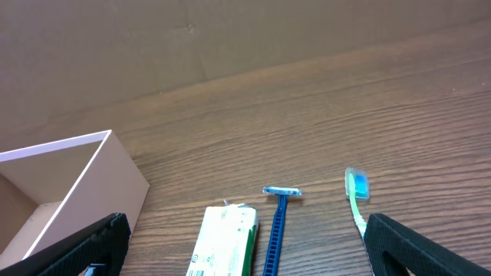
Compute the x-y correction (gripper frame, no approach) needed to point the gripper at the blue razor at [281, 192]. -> 4.3 cm to the right and 10.4 cm down.
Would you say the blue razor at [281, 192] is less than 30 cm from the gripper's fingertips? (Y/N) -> Y.
